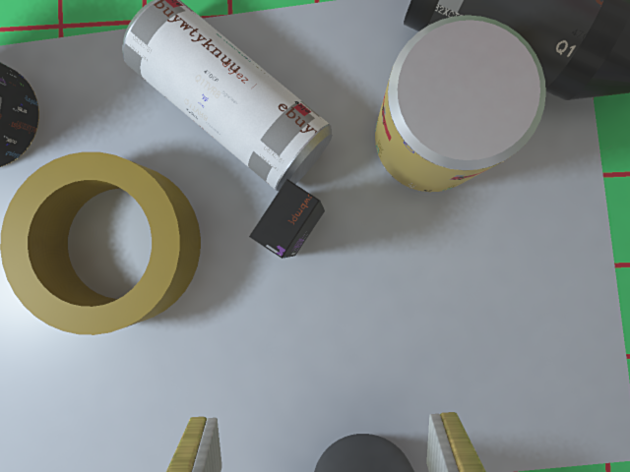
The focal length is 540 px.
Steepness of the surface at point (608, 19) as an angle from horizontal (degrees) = 2
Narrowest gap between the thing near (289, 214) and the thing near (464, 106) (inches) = 1.9
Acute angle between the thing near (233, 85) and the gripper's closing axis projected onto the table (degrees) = 41
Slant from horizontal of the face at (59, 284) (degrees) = 90
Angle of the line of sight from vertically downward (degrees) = 3
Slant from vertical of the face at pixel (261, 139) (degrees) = 70
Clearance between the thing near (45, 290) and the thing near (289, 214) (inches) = 1.9
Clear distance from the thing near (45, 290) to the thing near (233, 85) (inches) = 1.6
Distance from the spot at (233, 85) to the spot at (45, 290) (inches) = 6.5
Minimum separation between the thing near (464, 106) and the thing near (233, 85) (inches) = 1.1
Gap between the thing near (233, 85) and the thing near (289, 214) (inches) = 0.2
